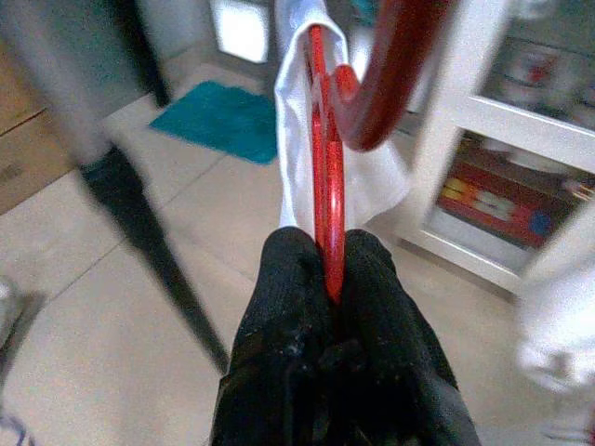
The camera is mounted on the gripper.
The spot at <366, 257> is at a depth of 3 inches.
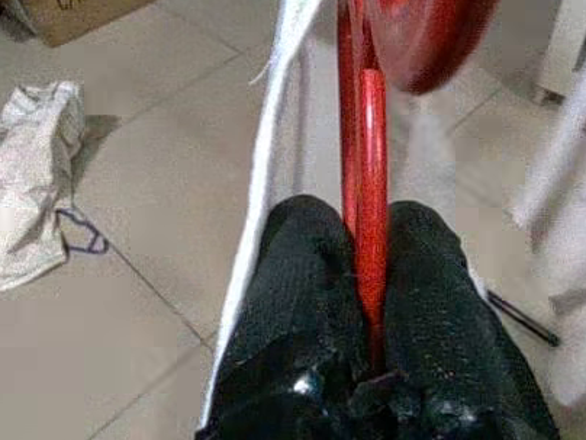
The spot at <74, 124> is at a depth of 44 inches.
